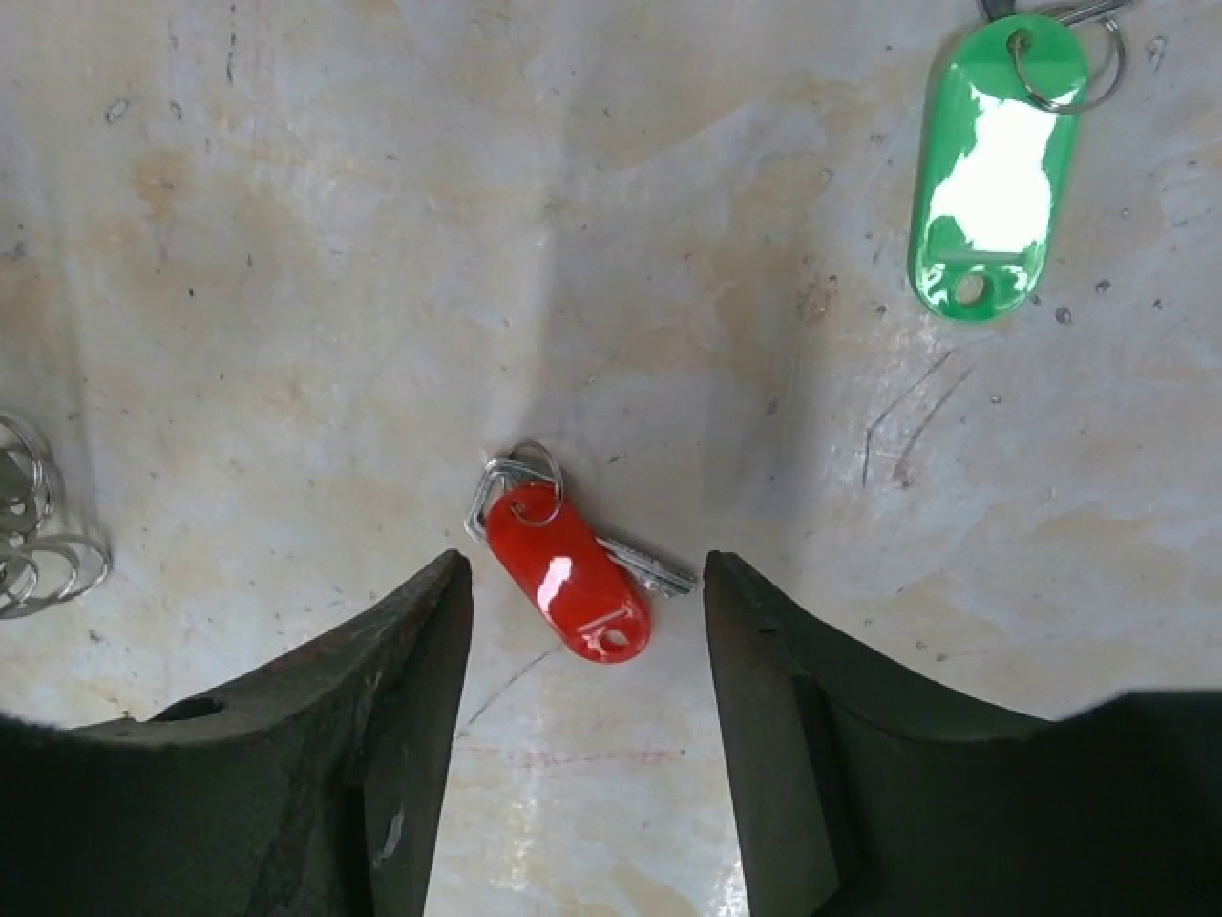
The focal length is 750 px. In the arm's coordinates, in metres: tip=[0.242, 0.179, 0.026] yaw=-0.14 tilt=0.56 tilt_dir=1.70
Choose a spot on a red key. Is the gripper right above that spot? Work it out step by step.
Red key: pixel (587, 597)
Where the gripper would land: (603, 537)
Error right in the picture ≈ -0.003 m
Error up in the picture ≈ -0.013 m
Picture right, in the arm's axes = (cos(yaw), sin(yaw)) = (cos(-0.14), sin(-0.14)) = (0.990, -0.140)
Picture up, in the arm's axes = (-sin(yaw), cos(yaw)) = (0.140, 0.990)
Move = error right · picture right + error up · picture up = -0.003 · (0.990, -0.140) + (-0.013) · (0.140, 0.990) = (-0.005, -0.012) m
Target = tip + move = (0.242, 0.179) + (-0.005, -0.012) = (0.237, 0.167) m
Length of the move = √((-0.005)² + (-0.012)²) = 0.013 m
Lined up (within 0.02 m)? 0.013 < 0.02, so yes
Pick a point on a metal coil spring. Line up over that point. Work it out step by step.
Metal coil spring: pixel (31, 486)
Where the gripper would land: (603, 537)
Error right in the picture ≈ -0.147 m
Error up in the picture ≈ 0.001 m
Picture right, in the arm's axes = (cos(yaw), sin(yaw)) = (cos(-0.14), sin(-0.14)) = (0.990, -0.140)
Picture up, in the arm's axes = (-sin(yaw), cos(yaw)) = (0.140, 0.990)
Move = error right · picture right + error up · picture up = -0.147 · (0.990, -0.140) + 0.001 · (0.140, 0.990) = (-0.145, 0.022) m
Target = tip + move = (0.242, 0.179) + (-0.145, 0.022) = (0.097, 0.201) m
Length of the move = √((-0.145)² + 0.022²) = 0.147 m
Lined up before the move (within 0.02 m)? 0.147 ≥ 0.02, so no
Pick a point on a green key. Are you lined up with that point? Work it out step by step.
Green key: pixel (999, 153)
Where the gripper would land: (603, 537)
Error right in the picture ≈ 0.066 m
Error up in the picture ≈ 0.078 m
Picture right, in the arm's axes = (cos(yaw), sin(yaw)) = (cos(-0.14), sin(-0.14)) = (0.990, -0.140)
Picture up, in the arm's axes = (-sin(yaw), cos(yaw)) = (0.140, 0.990)
Move = error right · picture right + error up · picture up = 0.066 · (0.990, -0.140) + 0.078 · (0.140, 0.990) = (0.076, 0.068) m
Target = tip + move = (0.242, 0.179) + (0.076, 0.068) = (0.318, 0.247) m
Length of the move = √(0.076² + 0.068²) = 0.102 m
Lined up (within 0.02 m)? 0.102 ≥ 0.02, so no
